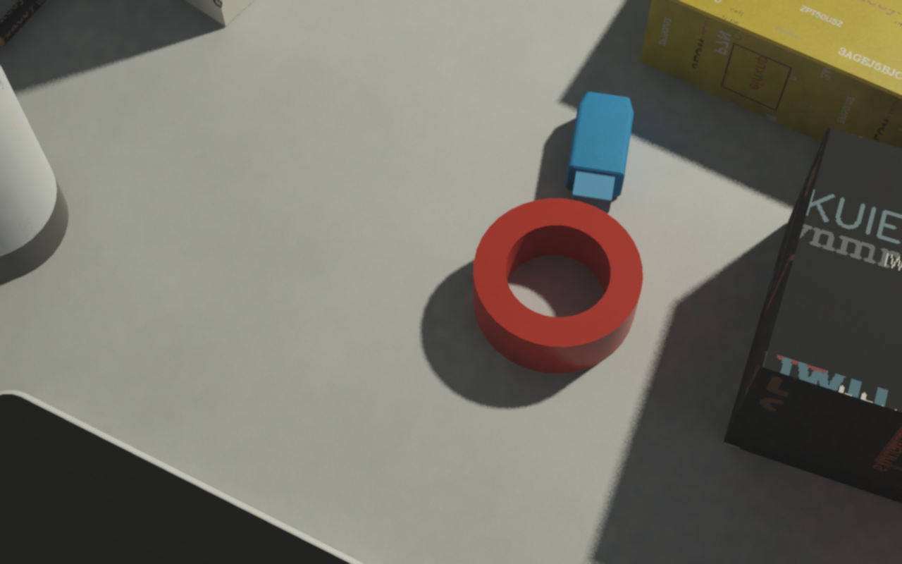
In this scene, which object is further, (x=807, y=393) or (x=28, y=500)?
(x=28, y=500)

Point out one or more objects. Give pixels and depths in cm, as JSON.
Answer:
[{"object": "plug", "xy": [600, 149], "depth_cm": 42.5}]

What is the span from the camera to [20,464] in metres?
0.381

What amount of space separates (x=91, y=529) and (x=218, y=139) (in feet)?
0.463

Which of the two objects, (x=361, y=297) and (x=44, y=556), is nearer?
(x=44, y=556)

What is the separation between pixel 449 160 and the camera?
0.441 m

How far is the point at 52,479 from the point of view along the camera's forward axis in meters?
0.379

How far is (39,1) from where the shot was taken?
1.536 feet

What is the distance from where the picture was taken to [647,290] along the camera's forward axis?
41.7 centimetres

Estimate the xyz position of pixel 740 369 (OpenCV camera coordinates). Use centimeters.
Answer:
(8.9, 2.7, 40.4)

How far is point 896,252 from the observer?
0.361m

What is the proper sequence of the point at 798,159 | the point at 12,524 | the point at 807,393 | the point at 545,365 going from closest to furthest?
the point at 807,393
the point at 12,524
the point at 545,365
the point at 798,159

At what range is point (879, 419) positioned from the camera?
13.56 inches

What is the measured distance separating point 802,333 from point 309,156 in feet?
0.583

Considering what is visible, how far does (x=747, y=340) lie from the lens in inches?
16.08

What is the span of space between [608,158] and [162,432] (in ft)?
0.538

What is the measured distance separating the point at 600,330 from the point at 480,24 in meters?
0.137

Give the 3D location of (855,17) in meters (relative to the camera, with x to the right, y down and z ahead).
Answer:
(0.130, -0.085, 0.421)
